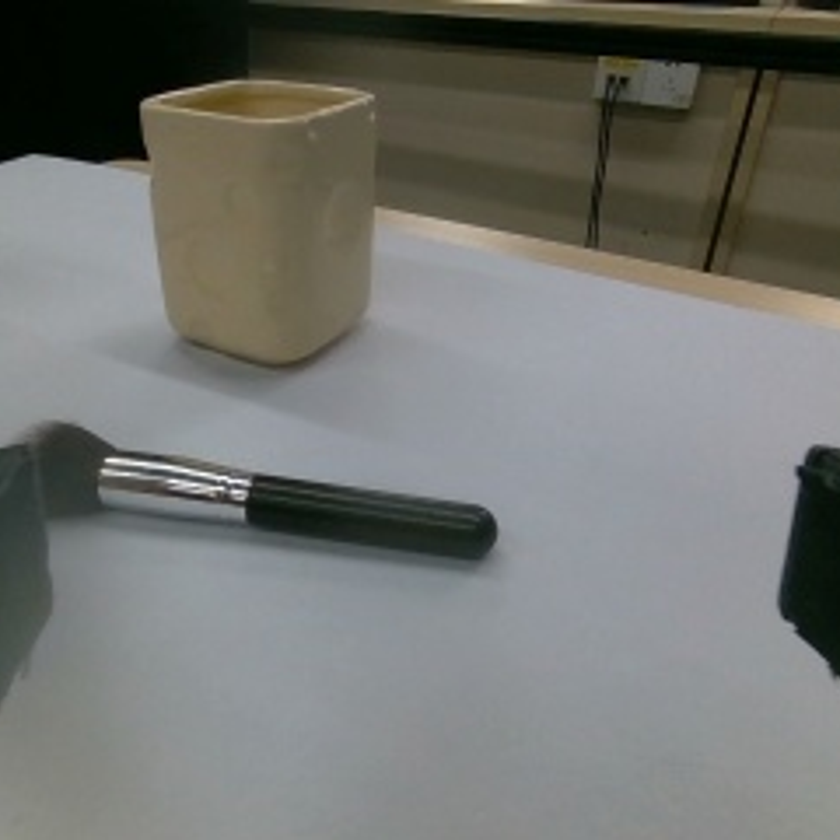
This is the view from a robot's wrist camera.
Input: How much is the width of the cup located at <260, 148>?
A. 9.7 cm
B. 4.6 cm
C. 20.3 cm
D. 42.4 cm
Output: A. 9.7 cm
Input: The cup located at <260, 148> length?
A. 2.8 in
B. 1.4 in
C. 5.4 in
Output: C. 5.4 in
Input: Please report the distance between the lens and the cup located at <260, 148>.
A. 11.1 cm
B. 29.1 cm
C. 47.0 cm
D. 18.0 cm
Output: B. 29.1 cm
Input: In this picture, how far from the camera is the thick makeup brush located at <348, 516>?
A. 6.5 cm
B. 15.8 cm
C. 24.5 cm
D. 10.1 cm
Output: C. 24.5 cm
